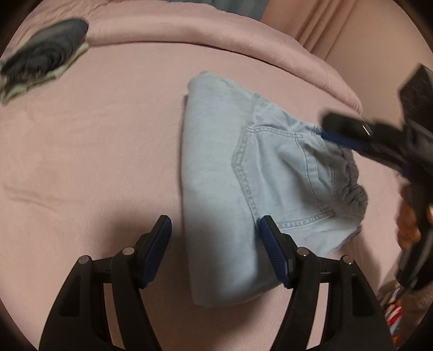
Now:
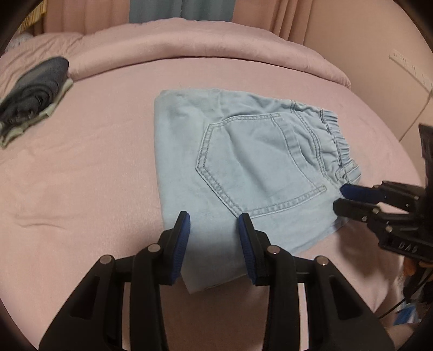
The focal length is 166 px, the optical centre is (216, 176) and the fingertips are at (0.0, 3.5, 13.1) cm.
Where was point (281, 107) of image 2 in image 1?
[304, 128]
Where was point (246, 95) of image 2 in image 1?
[279, 110]
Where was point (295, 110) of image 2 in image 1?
[316, 134]
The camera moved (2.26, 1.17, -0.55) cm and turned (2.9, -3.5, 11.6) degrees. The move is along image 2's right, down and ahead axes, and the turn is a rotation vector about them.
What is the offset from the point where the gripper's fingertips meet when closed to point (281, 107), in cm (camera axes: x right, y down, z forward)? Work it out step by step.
Same point in image 1: (304, 128)
Lens distortion: too large to triangulate
Depth by eye ≈ 18.1 cm
Right of the camera ≈ 7.9 cm
Down from the camera ≈ -8.5 cm
Offset = (right, down, depth) - fingertips = (7.9, -8.5, 18.1) - (0.0, 3.5, 13.1) = (7.9, -12.0, 5.0) cm
Between the fingers? no
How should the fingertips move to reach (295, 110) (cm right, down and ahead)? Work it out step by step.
Same point in image 1: (316, 134)
Lens distortion: too large to triangulate
Depth by eye ≈ 18.3 cm
Right of the camera ≈ 10.0 cm
Down from the camera ≈ -8.4 cm
Offset = (right, down, depth) - fingertips = (10.0, -8.4, 18.3) - (0.0, 3.5, 13.1) = (10.0, -11.9, 5.2) cm
Between the fingers? no
